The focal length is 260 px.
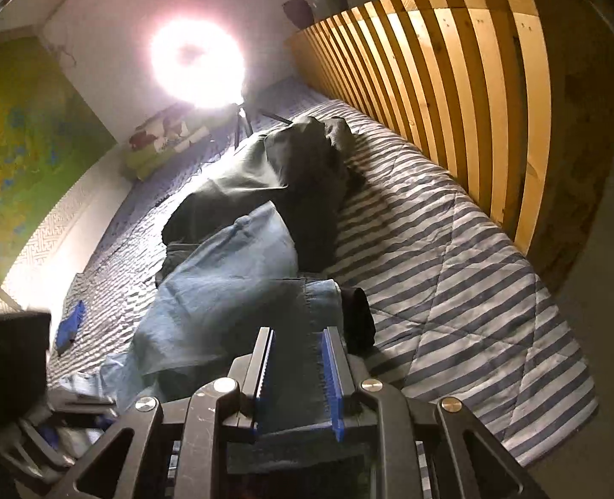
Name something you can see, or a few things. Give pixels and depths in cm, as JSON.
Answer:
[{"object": "dark green-black garment", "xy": [297, 185], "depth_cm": 29.2}, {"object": "blue-and-white striped quilt", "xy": [445, 245], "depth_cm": 23.7}]

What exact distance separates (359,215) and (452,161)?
15.2 cm

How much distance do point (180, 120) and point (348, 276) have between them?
1.466 m

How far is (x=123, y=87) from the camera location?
1.193 metres

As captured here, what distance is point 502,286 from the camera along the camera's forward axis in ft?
0.593

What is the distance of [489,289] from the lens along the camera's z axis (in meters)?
0.186

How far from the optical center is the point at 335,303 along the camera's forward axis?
0.634 ft

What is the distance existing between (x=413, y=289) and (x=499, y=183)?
0.153 metres

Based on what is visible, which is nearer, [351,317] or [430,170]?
[351,317]

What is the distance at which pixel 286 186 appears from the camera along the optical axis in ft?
0.952

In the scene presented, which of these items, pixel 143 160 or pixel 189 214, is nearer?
pixel 189 214

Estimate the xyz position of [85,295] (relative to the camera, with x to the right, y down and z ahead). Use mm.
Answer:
(-806, 159, 681)

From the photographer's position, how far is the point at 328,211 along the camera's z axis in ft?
1.007

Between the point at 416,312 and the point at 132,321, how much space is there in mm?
479

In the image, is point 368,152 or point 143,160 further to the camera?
point 143,160

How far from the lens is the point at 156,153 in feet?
4.348

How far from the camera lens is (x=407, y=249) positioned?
25.3 centimetres

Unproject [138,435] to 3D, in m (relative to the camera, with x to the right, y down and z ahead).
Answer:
(-0.041, 0.046, 0.041)
